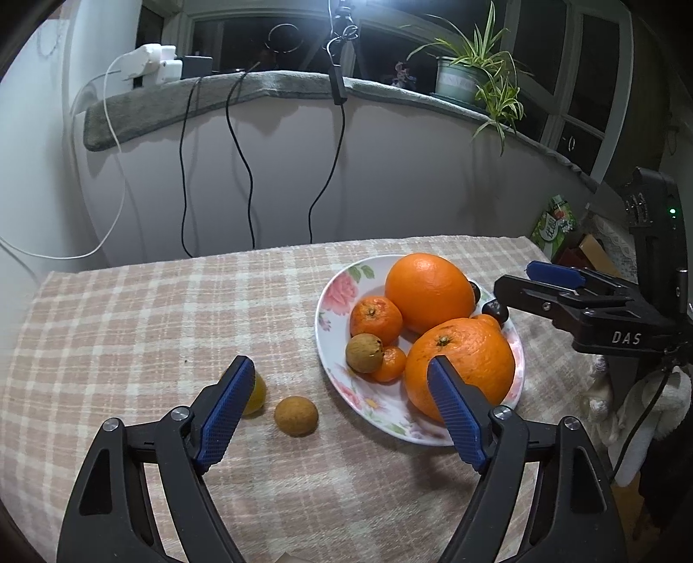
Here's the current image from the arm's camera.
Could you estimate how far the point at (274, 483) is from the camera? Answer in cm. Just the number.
12.8
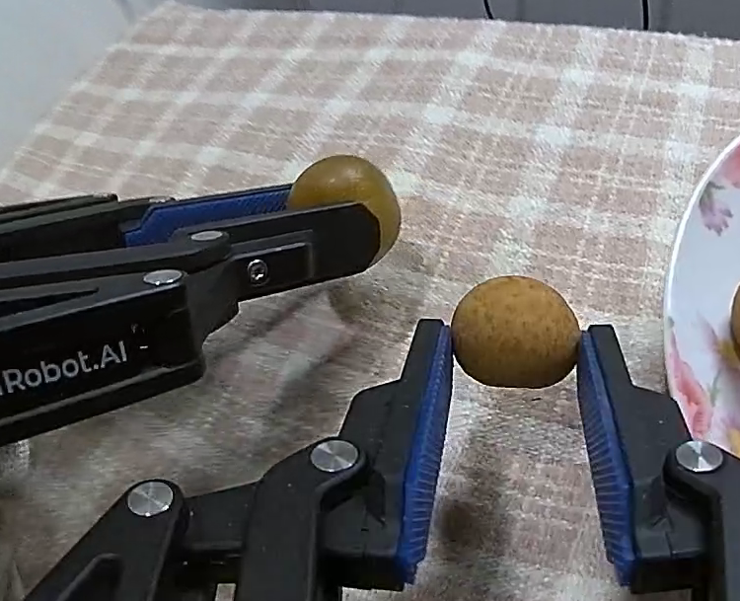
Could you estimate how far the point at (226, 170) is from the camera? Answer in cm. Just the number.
25.6
